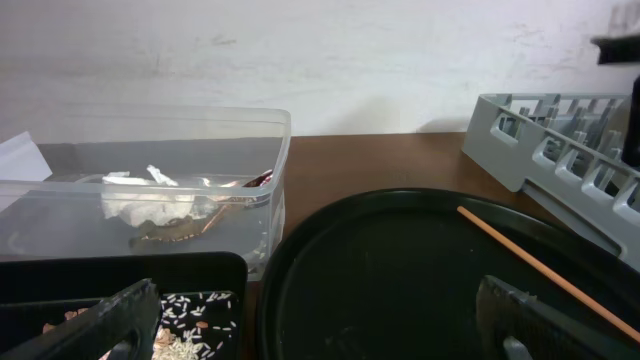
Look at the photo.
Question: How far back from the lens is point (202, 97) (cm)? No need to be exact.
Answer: Approximately 57 centimeters.

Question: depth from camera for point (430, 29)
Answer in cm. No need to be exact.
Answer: Approximately 58 centimeters.

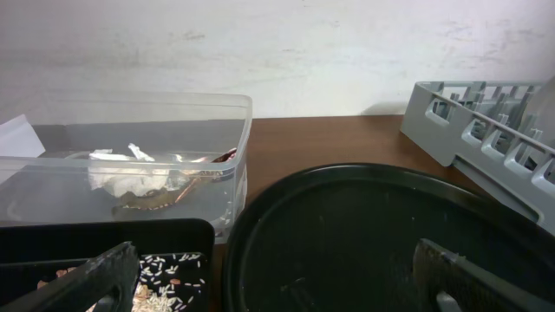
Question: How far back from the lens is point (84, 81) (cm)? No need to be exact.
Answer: Approximately 54 centimeters.

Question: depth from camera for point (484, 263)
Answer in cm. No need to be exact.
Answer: Approximately 30 centimeters.

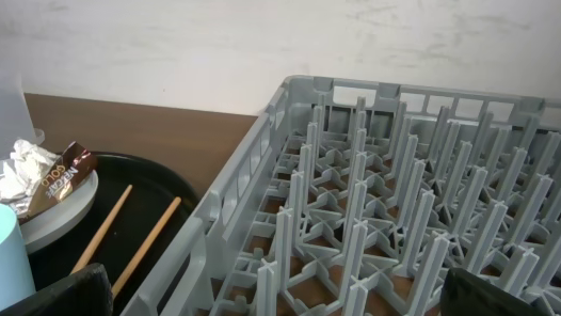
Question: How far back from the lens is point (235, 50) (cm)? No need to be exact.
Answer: Approximately 61 centimeters.

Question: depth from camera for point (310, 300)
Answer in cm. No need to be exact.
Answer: Approximately 29 centimeters.

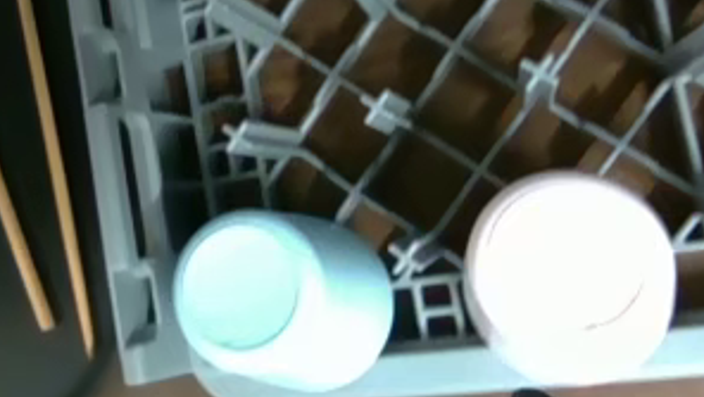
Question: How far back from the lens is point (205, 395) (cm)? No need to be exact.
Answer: Approximately 39 centimeters.

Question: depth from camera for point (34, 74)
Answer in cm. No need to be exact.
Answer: Approximately 40 centimeters.

